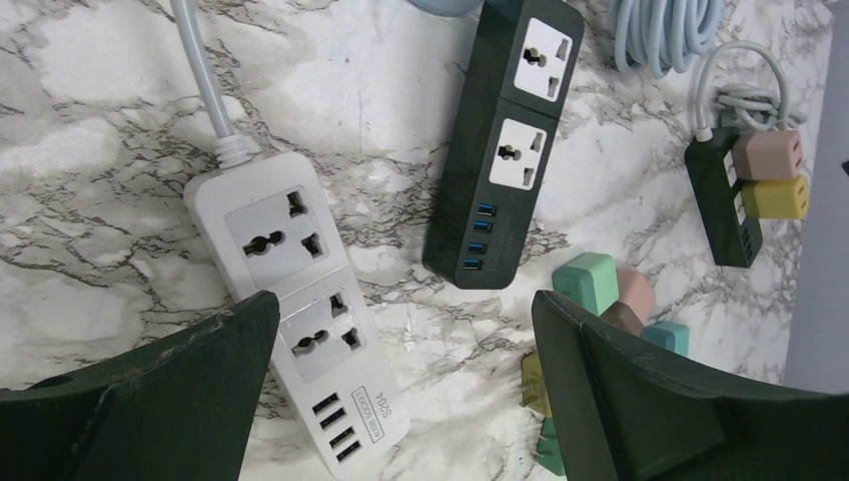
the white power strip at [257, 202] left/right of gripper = left
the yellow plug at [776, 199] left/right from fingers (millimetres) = 346 right
